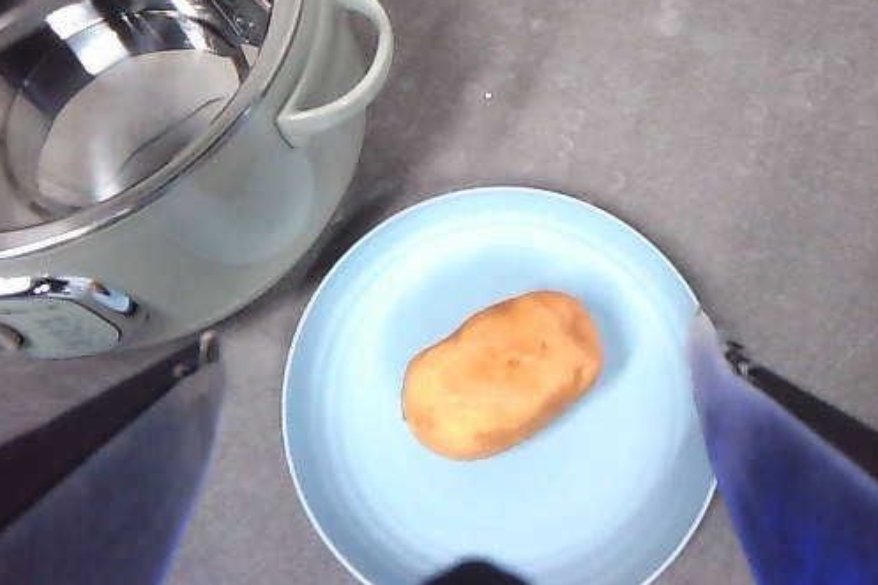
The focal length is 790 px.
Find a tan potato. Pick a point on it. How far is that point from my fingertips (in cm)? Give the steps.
Where the fingertips would meet: pixel (461, 356), depth ≈ 13.4 cm
Tan potato: pixel (522, 359), depth ≈ 33.2 cm
Ahead = object depth - fingertip depth = 33.2 - 13.4 = 19.8 cm
Right of the fingertips ≈ 2.5 cm
Down from the fingertips ≈ 4.0 cm
Distance = sqrt(ahead^2 + right^2 + down^2) = sqrt(19.8^2 + 2.5^2 + 4.0^2) = 20.4 cm
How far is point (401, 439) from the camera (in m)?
0.373
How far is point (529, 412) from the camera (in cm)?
32.9
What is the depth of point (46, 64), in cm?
44.4
